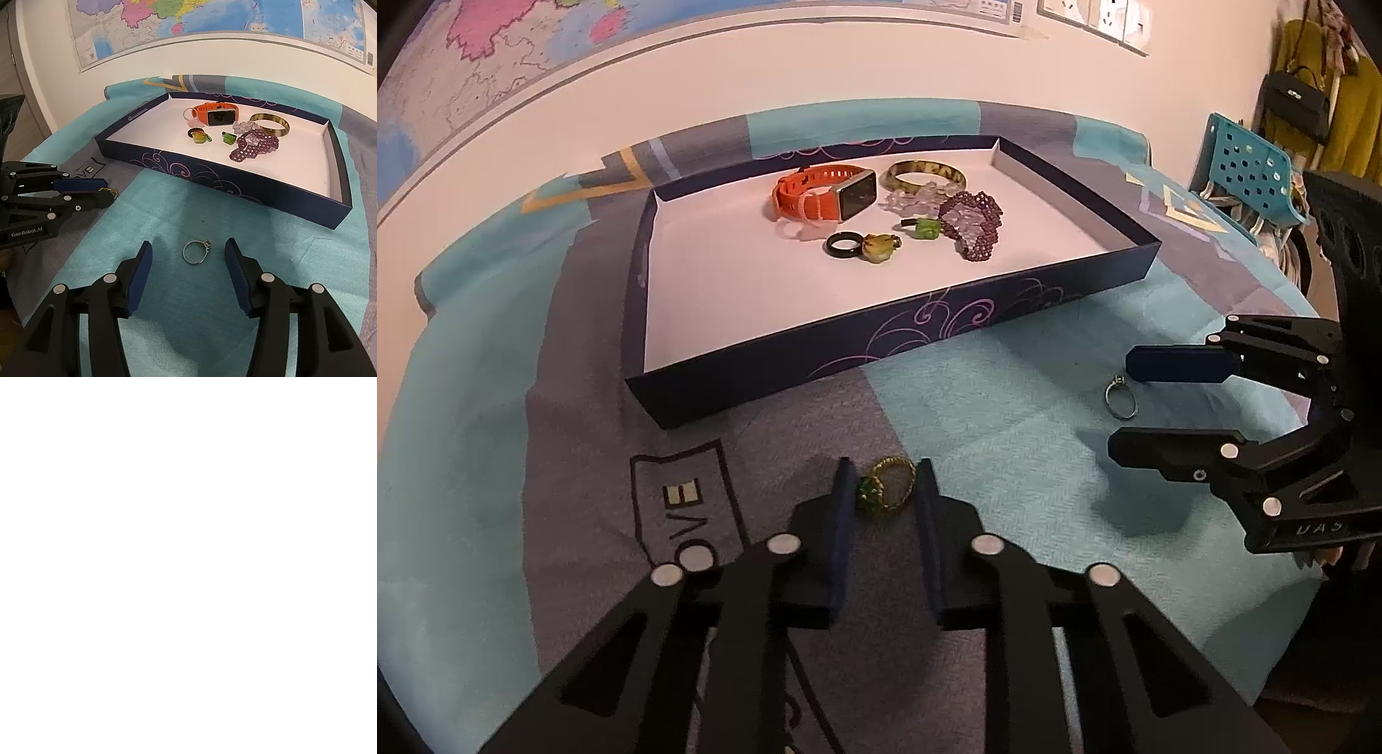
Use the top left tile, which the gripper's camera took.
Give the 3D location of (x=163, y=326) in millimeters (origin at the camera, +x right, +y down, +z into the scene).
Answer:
(-16, 88, 88)

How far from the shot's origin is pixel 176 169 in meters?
0.173

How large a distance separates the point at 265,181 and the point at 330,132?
0.567ft

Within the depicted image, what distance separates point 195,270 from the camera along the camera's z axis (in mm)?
114

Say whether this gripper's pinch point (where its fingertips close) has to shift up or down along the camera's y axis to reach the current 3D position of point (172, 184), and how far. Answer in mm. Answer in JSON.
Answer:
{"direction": "up", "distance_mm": 50}

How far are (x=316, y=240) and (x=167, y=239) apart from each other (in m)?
0.123

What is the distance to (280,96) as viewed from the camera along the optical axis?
28.7 cm

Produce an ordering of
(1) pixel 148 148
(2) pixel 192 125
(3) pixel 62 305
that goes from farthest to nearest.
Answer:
(2) pixel 192 125
(1) pixel 148 148
(3) pixel 62 305

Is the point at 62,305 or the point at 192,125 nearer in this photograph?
the point at 62,305

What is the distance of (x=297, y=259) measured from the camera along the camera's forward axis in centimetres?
10.6

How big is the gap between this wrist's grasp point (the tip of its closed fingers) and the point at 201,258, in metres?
0.012

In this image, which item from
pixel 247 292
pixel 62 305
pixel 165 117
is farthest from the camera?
pixel 165 117

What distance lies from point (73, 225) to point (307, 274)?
21.8 cm

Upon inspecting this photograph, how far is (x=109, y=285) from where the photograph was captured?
65mm

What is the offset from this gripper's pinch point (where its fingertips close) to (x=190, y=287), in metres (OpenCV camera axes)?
(0.001, 0.021, -0.020)

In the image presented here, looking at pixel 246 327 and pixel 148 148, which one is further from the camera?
pixel 148 148

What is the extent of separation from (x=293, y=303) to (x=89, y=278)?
14.2cm

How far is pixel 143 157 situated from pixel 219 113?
0.127m

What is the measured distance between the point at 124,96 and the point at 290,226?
573 mm

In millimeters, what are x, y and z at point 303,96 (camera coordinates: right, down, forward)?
(224, -187, 262)

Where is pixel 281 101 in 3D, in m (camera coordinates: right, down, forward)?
(0.187, -0.178, 0.292)

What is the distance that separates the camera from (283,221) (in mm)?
130

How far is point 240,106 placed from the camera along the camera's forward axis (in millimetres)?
268

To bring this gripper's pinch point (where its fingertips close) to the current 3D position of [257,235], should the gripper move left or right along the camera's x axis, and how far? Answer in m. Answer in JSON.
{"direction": "right", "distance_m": 0.052}

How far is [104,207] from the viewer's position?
0.166 m

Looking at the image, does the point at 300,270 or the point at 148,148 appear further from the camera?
the point at 148,148

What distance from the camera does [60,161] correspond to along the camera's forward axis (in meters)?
0.258
